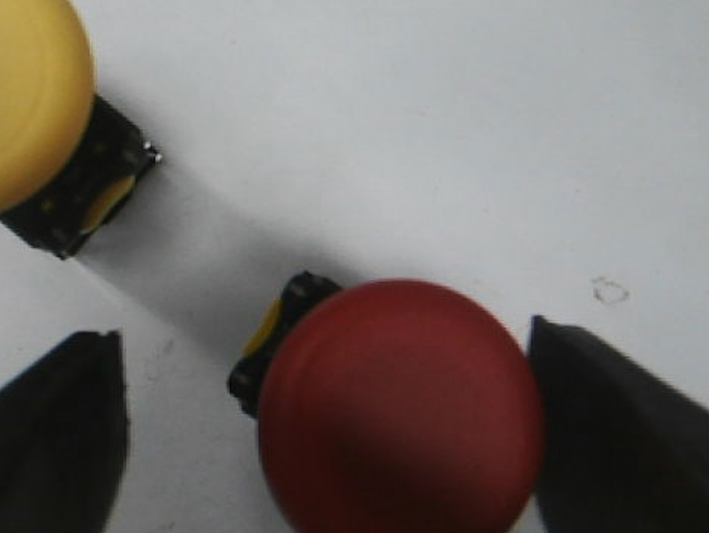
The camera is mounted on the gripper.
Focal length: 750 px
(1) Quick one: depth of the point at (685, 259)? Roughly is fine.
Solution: 194 mm
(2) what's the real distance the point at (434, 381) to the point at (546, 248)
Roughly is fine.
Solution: 95 mm
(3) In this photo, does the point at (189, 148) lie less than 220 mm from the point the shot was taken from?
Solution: yes
